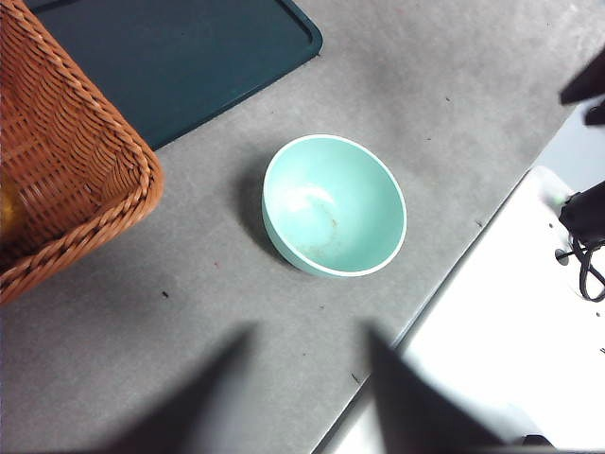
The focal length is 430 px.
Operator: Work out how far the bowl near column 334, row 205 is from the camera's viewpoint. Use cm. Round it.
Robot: 39 cm.
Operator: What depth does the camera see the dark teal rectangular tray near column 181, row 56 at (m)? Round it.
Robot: 0.39 m.
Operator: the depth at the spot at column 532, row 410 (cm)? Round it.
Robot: 39 cm.
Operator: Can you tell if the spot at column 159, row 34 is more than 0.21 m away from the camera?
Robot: Yep.
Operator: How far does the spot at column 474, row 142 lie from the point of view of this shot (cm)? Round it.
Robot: 50 cm.
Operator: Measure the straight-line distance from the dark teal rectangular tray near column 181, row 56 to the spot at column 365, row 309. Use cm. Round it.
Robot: 28 cm.
